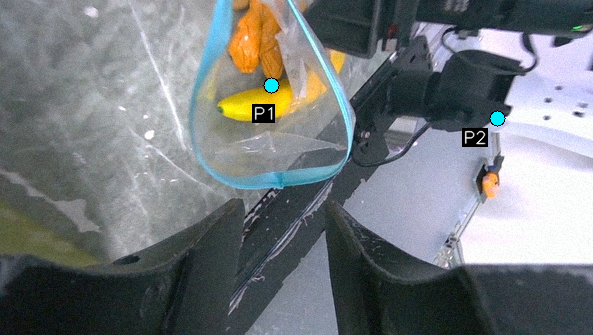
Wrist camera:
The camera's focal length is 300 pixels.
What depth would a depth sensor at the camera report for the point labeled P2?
Approx. 32.6 cm.

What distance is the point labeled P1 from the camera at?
Approx. 29.6 cm.

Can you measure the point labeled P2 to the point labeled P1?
Approx. 24.5 cm.

